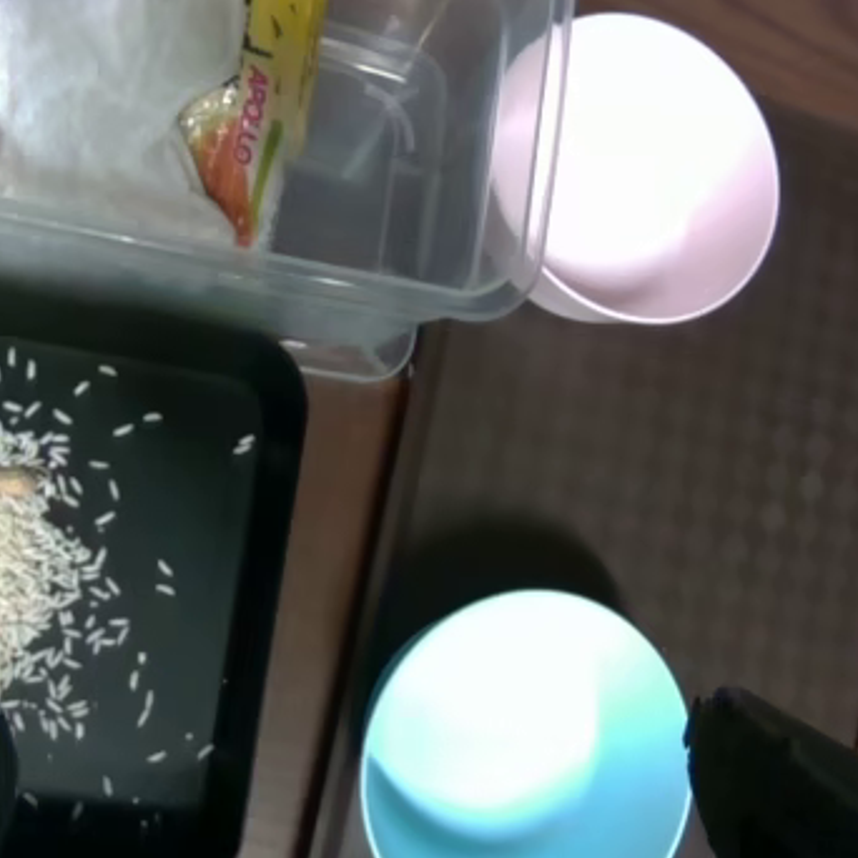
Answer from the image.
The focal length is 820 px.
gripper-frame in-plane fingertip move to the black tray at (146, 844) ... 7 centimetres to the left / 18 centimetres down
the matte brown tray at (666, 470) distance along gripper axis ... 24 centimetres
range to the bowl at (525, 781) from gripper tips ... 25 centimetres
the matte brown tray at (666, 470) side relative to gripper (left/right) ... Right
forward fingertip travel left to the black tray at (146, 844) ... 12 centimetres
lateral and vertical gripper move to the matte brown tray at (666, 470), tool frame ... 14 centimetres to the right / 9 centimetres down
